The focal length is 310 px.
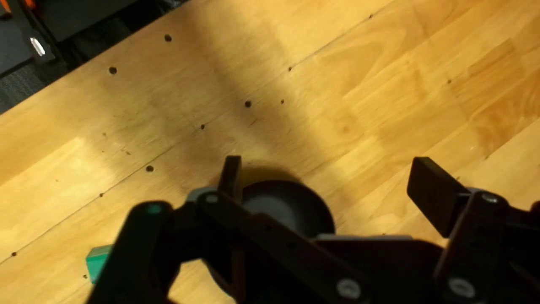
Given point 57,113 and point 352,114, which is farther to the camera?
point 352,114

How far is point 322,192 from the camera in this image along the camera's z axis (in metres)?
0.50

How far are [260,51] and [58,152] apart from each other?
1.018ft

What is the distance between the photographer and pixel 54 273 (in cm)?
42.9

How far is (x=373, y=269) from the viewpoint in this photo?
85 millimetres

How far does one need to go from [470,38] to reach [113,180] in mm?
608

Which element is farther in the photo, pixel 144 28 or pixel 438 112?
pixel 438 112

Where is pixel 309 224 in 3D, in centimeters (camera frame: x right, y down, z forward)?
(5.8, 11.2, 48.5)

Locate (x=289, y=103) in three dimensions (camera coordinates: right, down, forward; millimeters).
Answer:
(27, -77, 472)

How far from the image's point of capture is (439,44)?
1.685ft

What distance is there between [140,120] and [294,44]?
250 mm

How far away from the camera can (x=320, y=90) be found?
48.0 centimetres

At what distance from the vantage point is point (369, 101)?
497mm

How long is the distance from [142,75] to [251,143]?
178mm

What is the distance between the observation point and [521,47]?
54.4 cm

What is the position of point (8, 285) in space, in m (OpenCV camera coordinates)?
(-0.356, 0.179, 0.420)

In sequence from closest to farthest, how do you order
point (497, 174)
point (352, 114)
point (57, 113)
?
point (57, 113) → point (352, 114) → point (497, 174)

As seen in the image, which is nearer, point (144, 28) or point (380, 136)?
point (144, 28)

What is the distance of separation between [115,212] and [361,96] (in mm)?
407

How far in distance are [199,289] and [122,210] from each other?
0.538 feet

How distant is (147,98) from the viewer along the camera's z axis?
43.2 centimetres

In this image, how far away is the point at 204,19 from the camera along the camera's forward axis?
43.9cm

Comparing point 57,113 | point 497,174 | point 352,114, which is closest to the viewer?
point 57,113
